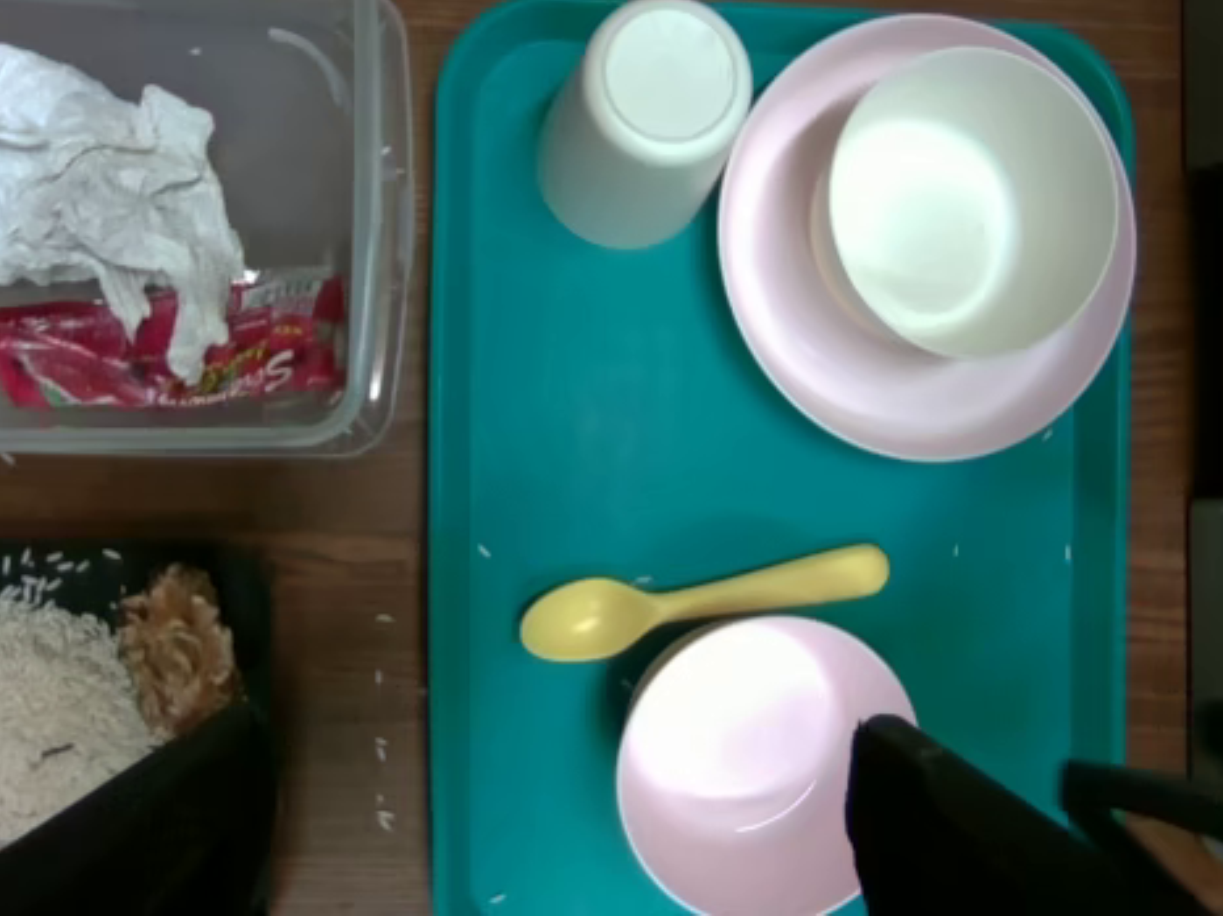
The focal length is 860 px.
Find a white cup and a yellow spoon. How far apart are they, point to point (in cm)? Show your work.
White cup: pixel (649, 111), depth ~ 27.5 cm
Yellow spoon: pixel (591, 615), depth ~ 35.1 cm
Offset across the image ~ 17.8 cm
Depth offset = 35.1 - 27.5 = 7.6 cm
Total distance = sqrt(offset across the image**2 + depth offset**2) = sqrt(17.8**2 + 7.6**2) = 19.4 cm
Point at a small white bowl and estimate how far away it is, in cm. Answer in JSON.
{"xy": [964, 229], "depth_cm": 37.6}
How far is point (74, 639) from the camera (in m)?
0.332
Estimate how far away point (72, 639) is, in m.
0.332
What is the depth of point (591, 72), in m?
0.273
